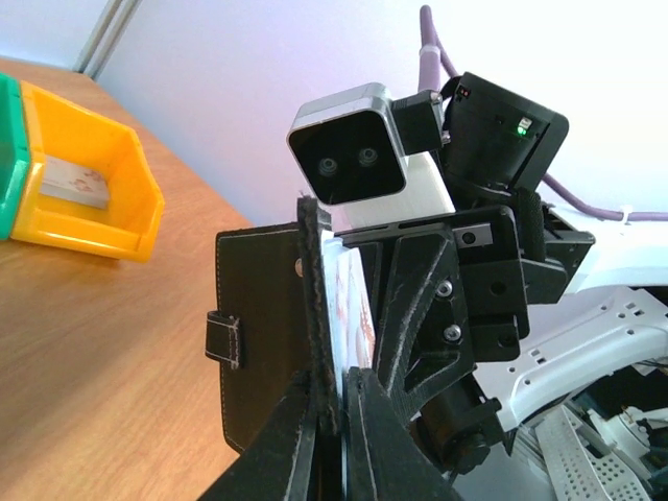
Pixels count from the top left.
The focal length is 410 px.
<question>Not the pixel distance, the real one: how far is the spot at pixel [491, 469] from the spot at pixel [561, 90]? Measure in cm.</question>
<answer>roughly 58.7 cm</answer>
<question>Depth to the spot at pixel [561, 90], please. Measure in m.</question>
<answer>roughly 0.601 m</answer>
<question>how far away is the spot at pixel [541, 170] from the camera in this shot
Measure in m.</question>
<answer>roughly 0.243 m</answer>
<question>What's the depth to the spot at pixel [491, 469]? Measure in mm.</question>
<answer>roughly 631 mm</answer>
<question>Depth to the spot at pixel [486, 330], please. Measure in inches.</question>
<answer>roughly 7.2 in</answer>
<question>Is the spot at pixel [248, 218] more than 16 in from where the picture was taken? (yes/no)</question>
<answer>yes</answer>
